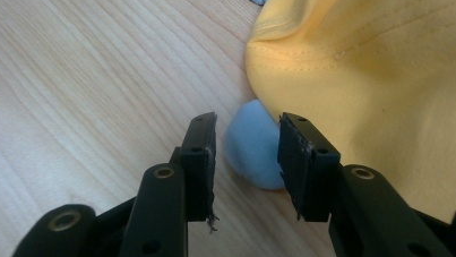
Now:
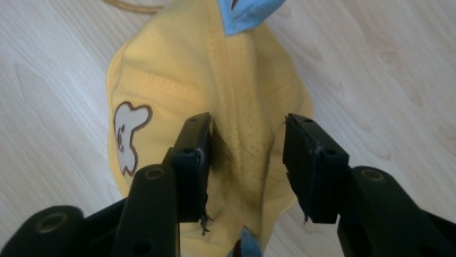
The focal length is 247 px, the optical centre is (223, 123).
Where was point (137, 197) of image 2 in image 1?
on the gripper
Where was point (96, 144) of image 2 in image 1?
[51, 124]
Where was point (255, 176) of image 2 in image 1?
moved
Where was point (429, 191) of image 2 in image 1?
out of view
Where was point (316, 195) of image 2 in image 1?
on the gripper
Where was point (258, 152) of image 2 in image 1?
moved
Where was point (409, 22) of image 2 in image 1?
out of view
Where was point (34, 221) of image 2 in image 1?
on the gripper
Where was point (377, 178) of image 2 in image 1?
on the gripper
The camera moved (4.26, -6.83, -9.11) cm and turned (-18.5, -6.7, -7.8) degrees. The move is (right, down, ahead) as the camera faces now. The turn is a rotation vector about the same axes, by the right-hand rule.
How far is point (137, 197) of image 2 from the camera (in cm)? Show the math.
Match in image 1: it moves with the camera, so can't triangulate
Depth ≈ 6.0 cm
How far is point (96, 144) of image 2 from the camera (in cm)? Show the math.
Match in image 1: (51, 124)
Lens distortion: small
Without the rotation = (51, 124) rotated by (18.5, 6.7, 7.8) degrees = (88, 23)
Shift in y = 23 - 144 = -121 px
Pixels from centre = 23 - 123 = -100 px
Depth = (focal length * move down - pixels from centre * move ahead) / shift = (247 * (-6.83) - (-100) * (-9.11)) / (-121) = (-1687.01 - 911) / (-121) = -2598.01 / (-121) = 21.5 cm
